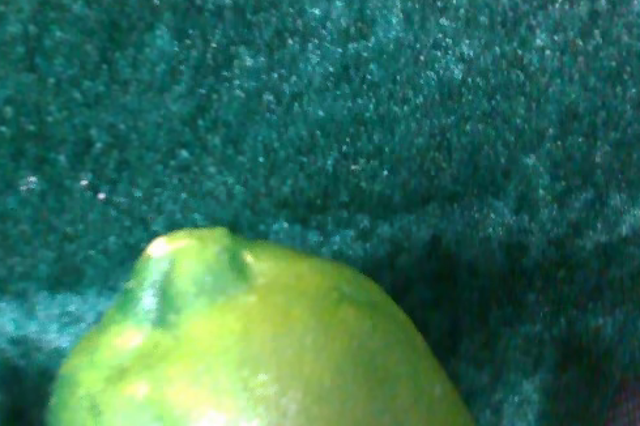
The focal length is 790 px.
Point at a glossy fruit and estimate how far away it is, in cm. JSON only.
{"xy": [254, 401], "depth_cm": 9.5}
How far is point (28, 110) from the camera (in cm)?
13.6
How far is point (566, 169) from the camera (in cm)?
14.7
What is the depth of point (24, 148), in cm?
13.7
